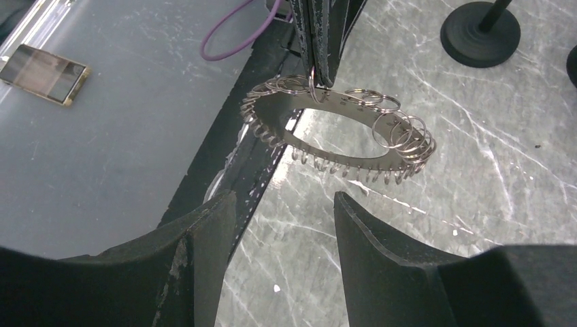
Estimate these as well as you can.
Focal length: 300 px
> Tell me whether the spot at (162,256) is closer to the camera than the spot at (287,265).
yes
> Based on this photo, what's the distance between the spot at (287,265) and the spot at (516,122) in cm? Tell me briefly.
roughly 37.7 cm
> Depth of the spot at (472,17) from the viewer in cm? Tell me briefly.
I'd say 44.4 cm.
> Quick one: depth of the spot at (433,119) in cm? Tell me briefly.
Its depth is about 42.7 cm.
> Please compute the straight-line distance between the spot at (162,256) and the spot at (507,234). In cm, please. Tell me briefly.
Straight line: 43.8 cm.
